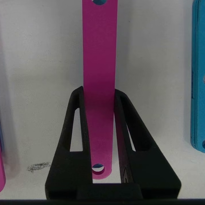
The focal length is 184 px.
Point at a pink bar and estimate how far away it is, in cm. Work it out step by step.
Location: (99, 65)
Endpoints: (83, 89), (114, 89)
Size in the image = 114 − 83 = 31 px
Actual size ≈ 1.8 cm
Depth = focal length × actual size ÷ size in the image = 184 × 1.8 ÷ 31 = 10.7 cm
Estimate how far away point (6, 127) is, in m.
0.135
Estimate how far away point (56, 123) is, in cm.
13.7
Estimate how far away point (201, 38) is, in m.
0.127
